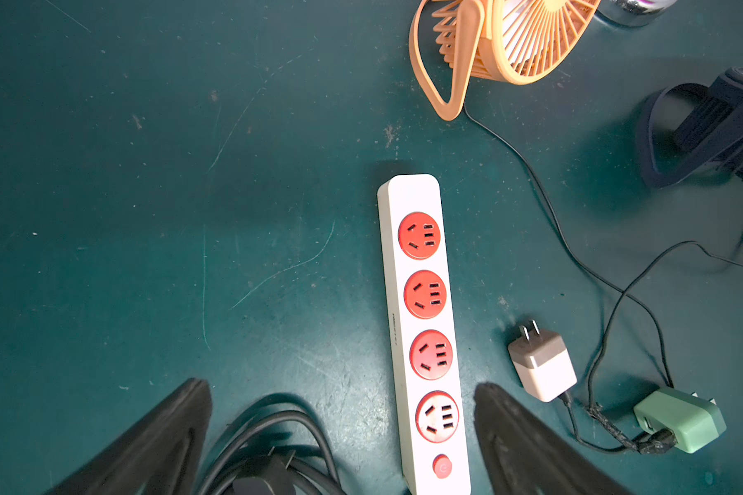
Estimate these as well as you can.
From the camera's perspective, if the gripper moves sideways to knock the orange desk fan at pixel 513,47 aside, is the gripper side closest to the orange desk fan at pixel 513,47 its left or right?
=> right
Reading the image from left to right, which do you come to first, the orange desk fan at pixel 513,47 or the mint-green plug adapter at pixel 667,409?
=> the orange desk fan
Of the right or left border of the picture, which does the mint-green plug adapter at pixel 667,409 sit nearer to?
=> right
